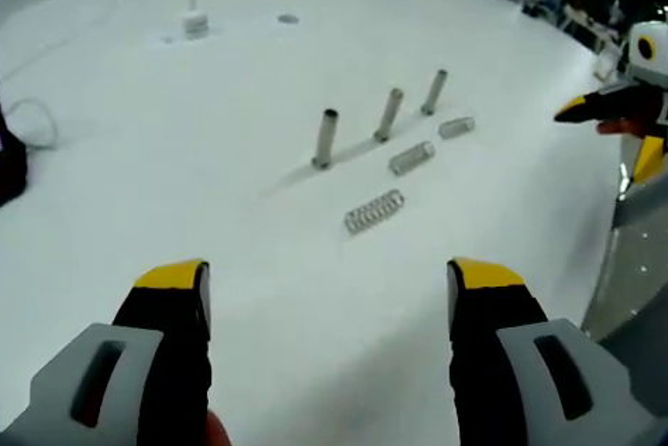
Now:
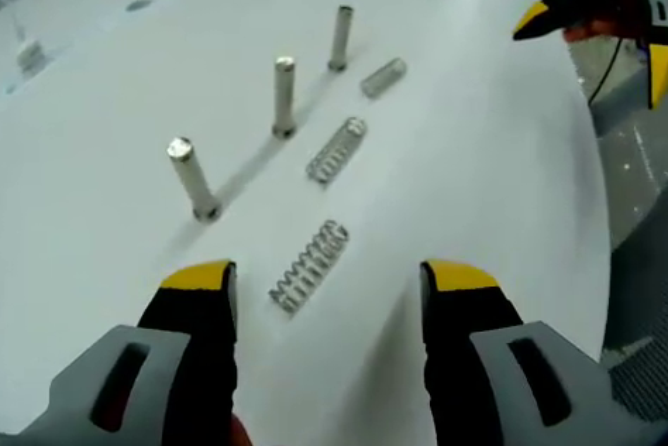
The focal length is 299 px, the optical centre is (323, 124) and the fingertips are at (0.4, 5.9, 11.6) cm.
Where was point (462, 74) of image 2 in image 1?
[517, 143]
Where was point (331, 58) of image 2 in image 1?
[424, 104]
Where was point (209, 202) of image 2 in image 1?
[326, 158]
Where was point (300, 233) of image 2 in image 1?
[375, 192]
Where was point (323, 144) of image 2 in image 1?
[404, 150]
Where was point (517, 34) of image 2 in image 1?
[558, 117]
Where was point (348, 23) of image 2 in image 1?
[442, 83]
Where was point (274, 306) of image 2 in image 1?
[343, 226]
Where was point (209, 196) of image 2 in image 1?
[328, 154]
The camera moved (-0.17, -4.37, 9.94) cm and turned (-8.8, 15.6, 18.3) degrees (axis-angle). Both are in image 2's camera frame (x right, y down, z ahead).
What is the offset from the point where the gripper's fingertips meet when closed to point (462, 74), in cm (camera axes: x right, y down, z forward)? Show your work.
In image 1: (517, 143)
Lens distortion: too large to triangulate
Estimated depth ~ 28.1 cm
Right of the camera ~ 14.3 cm
Down from the camera ~ -5.1 cm
Offset = (right, down, depth) - fingertips = (14.3, -5.1, 28.1) - (0.4, 5.9, 11.6) = (13.9, -11.0, 16.5) cm
Would closing now pinch that exact spot? no
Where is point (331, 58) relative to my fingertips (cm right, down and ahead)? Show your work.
In image 1: (424, 104)
Lens distortion: too large to triangulate
Estimated depth ~ 25.3 cm
Right of the camera = (x - centre x) * depth / focal length = (331 - 323) * 25.3 / 299 = 0.7 cm
Down from the camera = (y - centre y) * depth / focal length = (58 - 124) * 25.3 / 299 = -5.6 cm
Offset = (right, down, depth) - fingertips = (0.7, -5.6, 25.3) - (0.4, 5.9, 11.6) = (0.3, -11.5, 13.7) cm
Would closing now pinch that exact spot? no
